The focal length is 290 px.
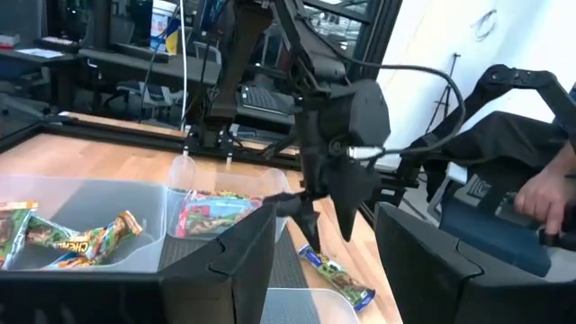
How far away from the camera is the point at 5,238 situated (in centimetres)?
31.0

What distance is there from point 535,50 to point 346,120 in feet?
11.919

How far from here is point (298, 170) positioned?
80.7 centimetres

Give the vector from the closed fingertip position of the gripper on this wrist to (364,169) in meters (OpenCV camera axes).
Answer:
(0.080, -0.013, 0.249)

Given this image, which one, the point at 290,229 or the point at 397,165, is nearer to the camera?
the point at 290,229

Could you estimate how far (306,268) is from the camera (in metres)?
0.442

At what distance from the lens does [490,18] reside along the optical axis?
307.0cm

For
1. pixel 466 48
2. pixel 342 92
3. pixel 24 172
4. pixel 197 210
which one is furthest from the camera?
pixel 466 48

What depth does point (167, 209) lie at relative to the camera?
411 millimetres

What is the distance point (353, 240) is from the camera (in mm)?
551

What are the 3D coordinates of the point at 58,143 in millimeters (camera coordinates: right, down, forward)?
(-490, -45, 609)

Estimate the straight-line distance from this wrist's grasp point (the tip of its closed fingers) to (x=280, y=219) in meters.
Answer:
0.372

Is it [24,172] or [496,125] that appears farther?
[496,125]

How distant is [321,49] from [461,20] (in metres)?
3.627

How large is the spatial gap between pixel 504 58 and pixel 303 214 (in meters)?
3.738

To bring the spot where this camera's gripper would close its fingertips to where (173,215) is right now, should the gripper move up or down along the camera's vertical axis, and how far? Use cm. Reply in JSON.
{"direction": "down", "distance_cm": 5.5}

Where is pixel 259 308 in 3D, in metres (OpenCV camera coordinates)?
(-0.009, 0.042, 0.085)

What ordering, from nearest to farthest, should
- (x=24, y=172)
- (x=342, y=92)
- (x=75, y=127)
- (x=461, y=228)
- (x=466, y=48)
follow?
(x=342, y=92) < (x=24, y=172) < (x=75, y=127) < (x=461, y=228) < (x=466, y=48)

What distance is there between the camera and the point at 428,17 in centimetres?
319.6

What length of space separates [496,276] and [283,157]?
0.774 meters

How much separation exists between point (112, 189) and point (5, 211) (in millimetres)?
107

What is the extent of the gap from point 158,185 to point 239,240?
373mm

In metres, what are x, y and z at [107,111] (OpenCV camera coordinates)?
(-1.688, -0.493, 2.661)

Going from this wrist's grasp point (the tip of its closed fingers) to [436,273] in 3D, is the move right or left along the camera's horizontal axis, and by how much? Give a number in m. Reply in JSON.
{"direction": "right", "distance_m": 0.022}

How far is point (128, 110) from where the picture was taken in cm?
277.0

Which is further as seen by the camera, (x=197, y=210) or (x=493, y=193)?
(x=493, y=193)

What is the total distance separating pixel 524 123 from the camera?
1.596m
